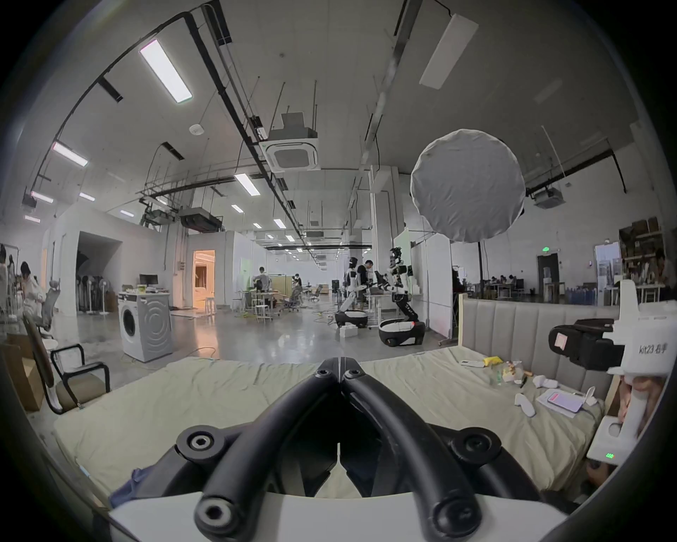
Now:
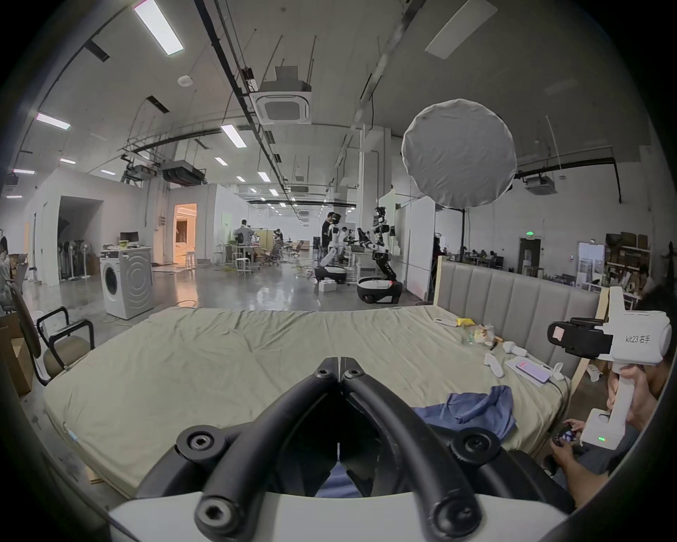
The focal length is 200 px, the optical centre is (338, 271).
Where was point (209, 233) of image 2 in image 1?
[228, 280]
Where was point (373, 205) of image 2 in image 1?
[388, 245]
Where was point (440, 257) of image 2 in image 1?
[461, 295]
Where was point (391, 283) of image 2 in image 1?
[414, 324]
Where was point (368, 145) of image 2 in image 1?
[378, 186]
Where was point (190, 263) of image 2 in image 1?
[210, 308]
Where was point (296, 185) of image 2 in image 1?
[311, 230]
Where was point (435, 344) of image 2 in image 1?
[462, 390]
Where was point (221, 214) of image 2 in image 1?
[239, 260]
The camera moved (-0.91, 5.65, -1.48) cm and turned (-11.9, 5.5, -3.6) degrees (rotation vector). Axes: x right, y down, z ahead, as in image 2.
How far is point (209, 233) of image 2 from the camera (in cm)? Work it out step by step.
Match in image 1: (228, 280)
Lens distortion: too large to triangulate
Depth by eye ≈ 614.2 cm
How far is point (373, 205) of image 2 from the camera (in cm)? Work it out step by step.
Match in image 1: (388, 245)
Lens distortion: small
Without the rotation = (388, 245) rotated by (11.9, -5.5, 3.6) degrees = (373, 205)
Shift in x = 373 - 373 = 0 px, too small to triangulate
Depth by eye ≈ 621.3 cm
